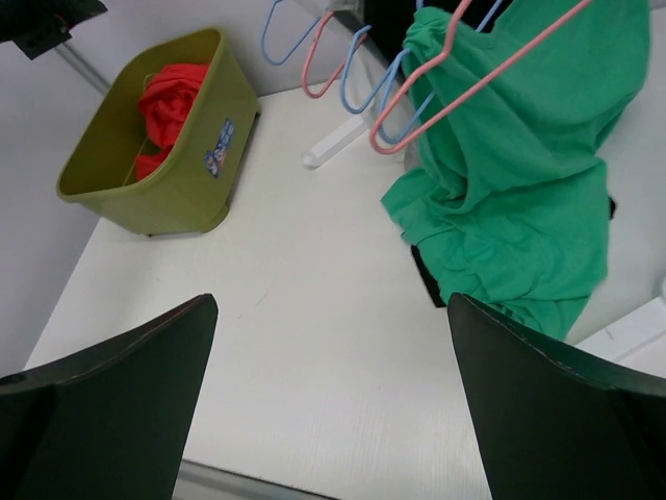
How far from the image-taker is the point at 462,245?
0.495 meters

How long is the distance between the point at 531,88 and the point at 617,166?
0.215 meters

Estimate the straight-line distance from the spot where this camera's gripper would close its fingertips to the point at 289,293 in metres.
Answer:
0.458

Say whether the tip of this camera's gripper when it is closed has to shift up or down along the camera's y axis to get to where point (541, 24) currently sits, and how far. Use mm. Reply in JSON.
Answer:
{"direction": "up", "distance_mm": 224}

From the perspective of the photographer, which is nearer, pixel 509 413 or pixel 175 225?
pixel 509 413

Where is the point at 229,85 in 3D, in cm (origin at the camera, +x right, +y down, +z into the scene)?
(-18.9, -30.6, 72.9)

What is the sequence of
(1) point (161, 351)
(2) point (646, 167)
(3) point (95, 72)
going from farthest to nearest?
(3) point (95, 72) → (2) point (646, 167) → (1) point (161, 351)

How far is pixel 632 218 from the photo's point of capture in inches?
18.32

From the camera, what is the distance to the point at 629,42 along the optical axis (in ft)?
1.409

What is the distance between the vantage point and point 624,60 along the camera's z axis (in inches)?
17.13

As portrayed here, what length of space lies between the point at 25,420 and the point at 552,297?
0.469 m

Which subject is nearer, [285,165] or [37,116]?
[285,165]

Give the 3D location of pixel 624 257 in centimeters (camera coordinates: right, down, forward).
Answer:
(32.4, 0.3, 44.8)

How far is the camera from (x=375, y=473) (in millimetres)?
440

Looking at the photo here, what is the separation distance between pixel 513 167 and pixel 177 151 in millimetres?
462

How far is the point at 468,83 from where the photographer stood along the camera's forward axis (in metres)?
0.294

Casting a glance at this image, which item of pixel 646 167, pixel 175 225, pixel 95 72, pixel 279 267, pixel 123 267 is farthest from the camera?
pixel 95 72

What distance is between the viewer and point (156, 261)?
75.6 cm

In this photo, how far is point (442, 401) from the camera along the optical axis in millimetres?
449

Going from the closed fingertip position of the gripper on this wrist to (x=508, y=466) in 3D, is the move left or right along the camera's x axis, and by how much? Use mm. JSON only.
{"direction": "right", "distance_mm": 45}

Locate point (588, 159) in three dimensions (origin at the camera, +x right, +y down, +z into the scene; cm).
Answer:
(29.8, -11.2, 47.1)

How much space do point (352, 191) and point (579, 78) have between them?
0.335 meters

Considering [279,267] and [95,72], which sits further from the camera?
[95,72]

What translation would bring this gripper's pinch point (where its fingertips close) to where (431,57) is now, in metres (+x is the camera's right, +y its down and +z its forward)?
(0.065, -0.146, 0.113)

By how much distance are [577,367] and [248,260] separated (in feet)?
2.018

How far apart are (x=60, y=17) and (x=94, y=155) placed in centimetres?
26.1

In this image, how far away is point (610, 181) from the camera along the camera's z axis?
0.496 metres
